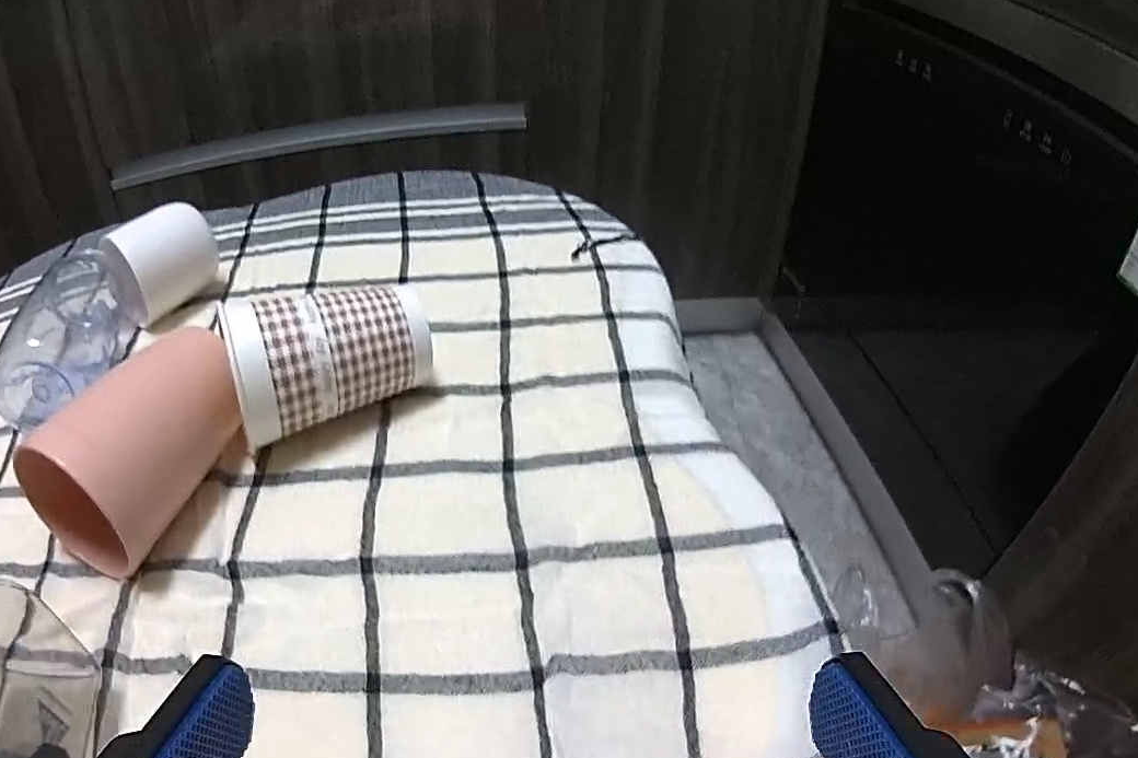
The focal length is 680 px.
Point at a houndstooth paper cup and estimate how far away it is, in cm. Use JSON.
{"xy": [323, 354], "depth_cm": 27.8}
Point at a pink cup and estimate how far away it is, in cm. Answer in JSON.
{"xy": [116, 463], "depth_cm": 22.2}
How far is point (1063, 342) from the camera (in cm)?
46.2
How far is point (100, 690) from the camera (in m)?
0.214
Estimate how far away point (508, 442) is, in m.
0.309
